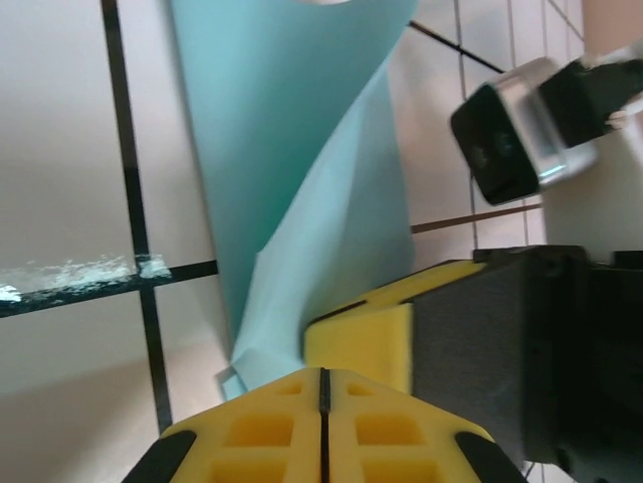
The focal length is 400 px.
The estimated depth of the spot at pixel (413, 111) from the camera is eight inches.
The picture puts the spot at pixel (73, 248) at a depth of three inches.
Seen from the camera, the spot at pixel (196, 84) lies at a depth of four inches.
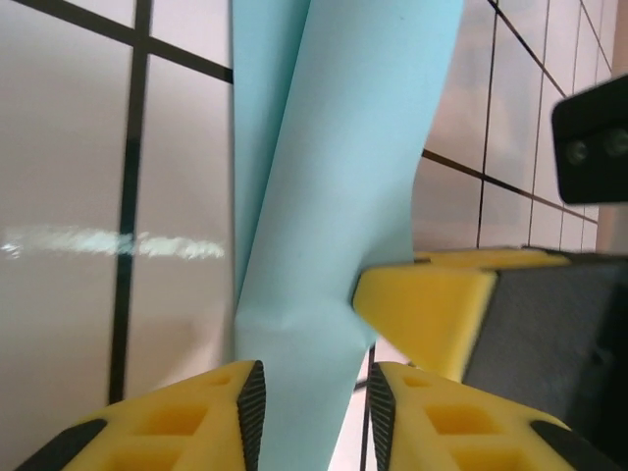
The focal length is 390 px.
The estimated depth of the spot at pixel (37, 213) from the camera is three inches.
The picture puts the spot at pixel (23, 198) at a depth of three inches.
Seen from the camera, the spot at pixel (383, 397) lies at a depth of three inches.
